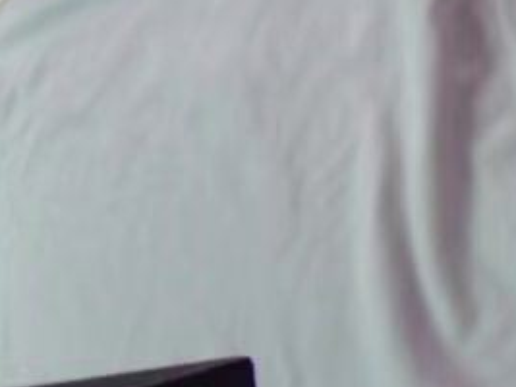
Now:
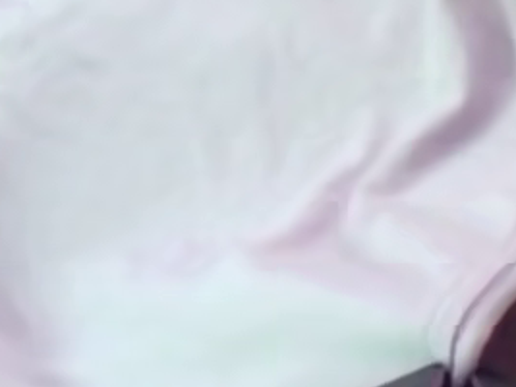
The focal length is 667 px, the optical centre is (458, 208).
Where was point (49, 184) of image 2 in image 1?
[71, 245]
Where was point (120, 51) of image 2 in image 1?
[105, 100]
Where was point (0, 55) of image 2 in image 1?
out of view
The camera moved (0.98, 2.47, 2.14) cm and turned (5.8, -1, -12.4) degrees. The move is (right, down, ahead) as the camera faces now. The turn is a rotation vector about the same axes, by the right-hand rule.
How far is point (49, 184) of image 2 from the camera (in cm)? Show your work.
Match in image 1: (71, 245)
Lens distortion: too large to triangulate
Estimated depth ≈ 38.0 cm
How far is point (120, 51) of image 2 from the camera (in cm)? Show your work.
Match in image 1: (105, 100)
Lens distortion: too large to triangulate
Estimated depth ≈ 41.5 cm
